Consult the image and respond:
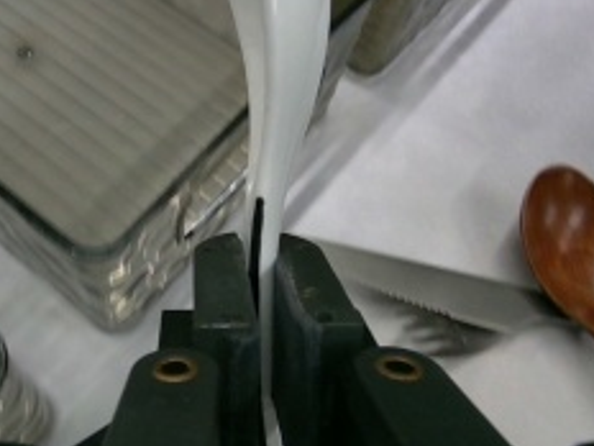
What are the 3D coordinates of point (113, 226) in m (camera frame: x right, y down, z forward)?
(-0.075, 0.001, 0.219)

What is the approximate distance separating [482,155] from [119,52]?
0.591ft

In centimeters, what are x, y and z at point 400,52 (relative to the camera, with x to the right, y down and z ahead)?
(5.0, -8.5, 29.2)

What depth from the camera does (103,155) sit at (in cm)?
23.4

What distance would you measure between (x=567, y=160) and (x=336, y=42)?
14.7 cm

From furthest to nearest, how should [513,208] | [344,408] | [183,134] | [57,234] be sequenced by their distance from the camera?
[513,208]
[183,134]
[57,234]
[344,408]

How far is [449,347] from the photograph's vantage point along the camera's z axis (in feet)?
0.75

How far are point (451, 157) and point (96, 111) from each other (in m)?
0.17

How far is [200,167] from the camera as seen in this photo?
0.512 ft

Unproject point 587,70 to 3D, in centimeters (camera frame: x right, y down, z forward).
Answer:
(14.9, -7.9, 32.0)

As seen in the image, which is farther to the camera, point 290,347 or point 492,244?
point 492,244

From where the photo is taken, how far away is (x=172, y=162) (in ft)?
0.79

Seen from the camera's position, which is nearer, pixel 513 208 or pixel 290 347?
pixel 290 347

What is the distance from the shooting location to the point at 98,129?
0.24 m

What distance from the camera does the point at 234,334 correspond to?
2.92 inches

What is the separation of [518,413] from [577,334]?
0.149 feet

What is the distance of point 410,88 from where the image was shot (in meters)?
0.29

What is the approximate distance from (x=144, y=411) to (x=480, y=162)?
9.60 inches

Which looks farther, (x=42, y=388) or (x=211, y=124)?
(x=211, y=124)

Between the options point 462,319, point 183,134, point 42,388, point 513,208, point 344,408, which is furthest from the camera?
point 513,208

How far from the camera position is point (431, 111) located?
286 mm

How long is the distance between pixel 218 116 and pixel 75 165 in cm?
6.9

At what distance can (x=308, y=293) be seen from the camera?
0.270 feet
